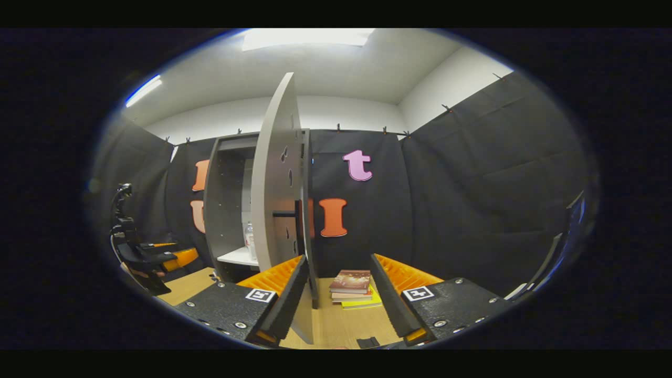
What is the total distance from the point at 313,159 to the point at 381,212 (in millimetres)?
589

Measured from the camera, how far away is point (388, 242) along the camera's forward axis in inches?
39.84

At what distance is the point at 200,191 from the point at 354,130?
1246mm

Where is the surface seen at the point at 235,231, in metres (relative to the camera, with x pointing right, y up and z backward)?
(-0.526, -0.228, -0.740)

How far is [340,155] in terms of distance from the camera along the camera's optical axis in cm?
109.9

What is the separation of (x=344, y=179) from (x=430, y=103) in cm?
153.4

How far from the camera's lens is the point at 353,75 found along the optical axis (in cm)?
157.9

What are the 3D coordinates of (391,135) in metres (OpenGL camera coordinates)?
(0.420, 0.503, -1.162)

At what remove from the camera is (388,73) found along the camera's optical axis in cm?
147.6

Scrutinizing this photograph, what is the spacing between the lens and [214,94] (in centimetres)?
142.1

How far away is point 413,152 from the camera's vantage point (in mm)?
1107

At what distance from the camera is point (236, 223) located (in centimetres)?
76.3

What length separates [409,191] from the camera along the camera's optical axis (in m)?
1.08

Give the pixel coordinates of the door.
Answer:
[275,178]

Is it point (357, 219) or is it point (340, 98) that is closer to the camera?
point (357, 219)

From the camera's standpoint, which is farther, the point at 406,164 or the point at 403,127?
the point at 403,127

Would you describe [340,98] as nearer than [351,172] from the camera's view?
No

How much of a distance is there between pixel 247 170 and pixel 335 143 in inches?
24.42
